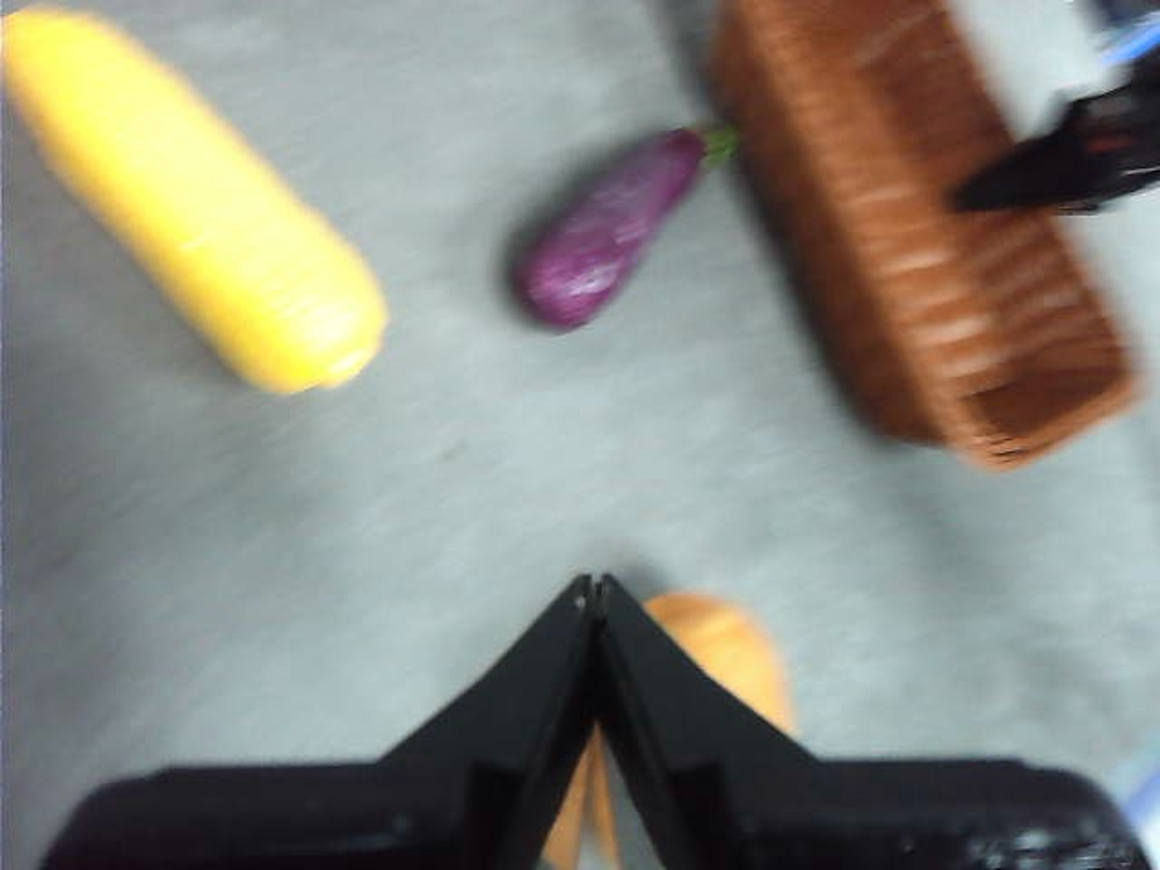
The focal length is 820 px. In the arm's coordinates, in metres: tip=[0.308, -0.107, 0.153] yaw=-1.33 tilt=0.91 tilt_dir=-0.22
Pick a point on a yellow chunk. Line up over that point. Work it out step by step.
Yellow chunk: at (251, 263)
Where the gripper would land: (356, 699)
Offset right in the image ≈ -0.055 m
Offset up in the image ≈ 0.109 m
Image right, in the arm's axes = (cos(yaw), sin(yaw)) = (cos(-1.33), sin(-1.33)) = (0.238, -0.971)
Image up, in the arm's axes = (-sin(yaw), cos(yaw)) = (0.971, 0.238)
Move = offset right × image right + offset up × image up = -0.055 × (0.238, -0.971) + 0.109 × (0.971, 0.238) = (0.093, 0.079) m
Goal = tip + move = (0.308, -0.107) + (0.093, 0.079) = (0.401, -0.028) m
Distance to move = √(0.093² + 0.079²) = 0.122 m
Lined up before the move (within 0.02 m)? 0.122 ≥ 0.02, so no
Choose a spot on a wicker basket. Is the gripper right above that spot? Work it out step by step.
Wicker basket: at (976, 343)
Where the gripper would land: (356, 699)
Offset right in the image ≈ 0.332 m
Offset up in the image ≈ 0.216 m
Image right, in the arm's axes = (cos(yaw), sin(yaw)) = (cos(-1.33), sin(-1.33)) = (0.238, -0.971)
Image up, in the arm's axes = (-sin(yaw), cos(yaw)) = (0.971, 0.238)
Move = offset right × image right + offset up × image up = 0.332 × (0.238, -0.971) + 0.216 × (0.971, 0.238) = (0.289, -0.271) m
Goal = tip + move = (0.308, -0.107) + (0.289, -0.271) = (0.597, -0.378) m
Distance to move = √(0.289² + (-0.271)²) = 0.396 m
Lined up (within 0.02 m)? 0.396 ≥ 0.02, so no
